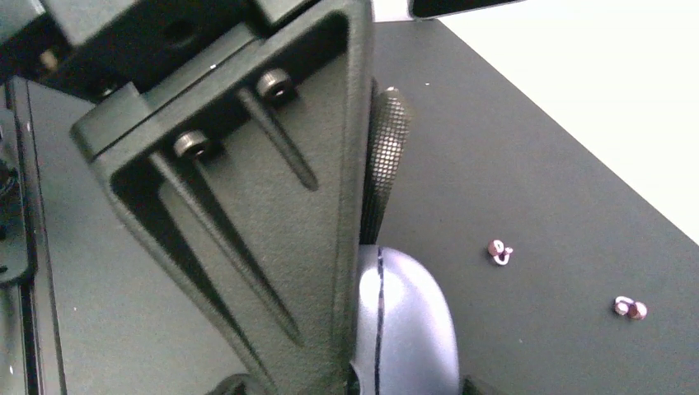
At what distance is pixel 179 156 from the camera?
75 millimetres

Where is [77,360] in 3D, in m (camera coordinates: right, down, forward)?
(-0.190, 0.115, 0.251)

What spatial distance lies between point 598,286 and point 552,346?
0.374ft

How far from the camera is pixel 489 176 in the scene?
47.8 centimetres

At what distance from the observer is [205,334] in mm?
280

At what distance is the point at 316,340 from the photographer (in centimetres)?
7.7

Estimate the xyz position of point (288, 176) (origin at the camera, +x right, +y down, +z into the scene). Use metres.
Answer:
(-0.013, -0.005, 0.078)

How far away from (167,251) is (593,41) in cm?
68.3

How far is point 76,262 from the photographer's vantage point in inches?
11.47

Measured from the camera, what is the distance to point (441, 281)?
0.359 meters

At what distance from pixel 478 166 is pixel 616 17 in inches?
12.19

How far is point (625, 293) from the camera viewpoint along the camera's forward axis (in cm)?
40.4

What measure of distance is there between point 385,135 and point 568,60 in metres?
0.630

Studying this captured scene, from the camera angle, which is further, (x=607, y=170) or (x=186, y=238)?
(x=607, y=170)

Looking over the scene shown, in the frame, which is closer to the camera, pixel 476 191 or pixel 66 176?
pixel 66 176

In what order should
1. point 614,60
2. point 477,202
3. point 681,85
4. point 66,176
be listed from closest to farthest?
1. point 66,176
2. point 477,202
3. point 681,85
4. point 614,60

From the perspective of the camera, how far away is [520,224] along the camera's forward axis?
0.435 meters

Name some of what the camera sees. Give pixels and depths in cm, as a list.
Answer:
- charging case [404, 329]: 8.3 cm
